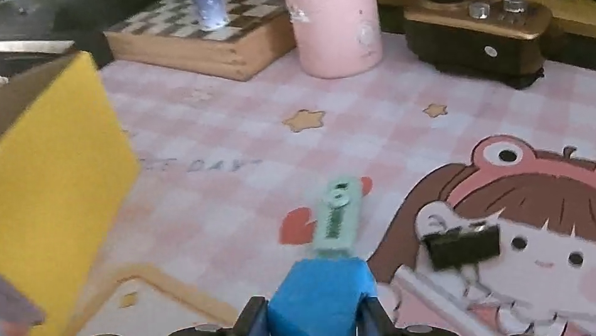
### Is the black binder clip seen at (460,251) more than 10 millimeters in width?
yes

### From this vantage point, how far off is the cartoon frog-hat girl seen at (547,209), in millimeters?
272 millimeters

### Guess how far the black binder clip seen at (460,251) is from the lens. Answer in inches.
9.8 inches

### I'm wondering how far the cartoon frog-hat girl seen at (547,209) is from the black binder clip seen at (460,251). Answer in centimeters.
7.5 centimeters

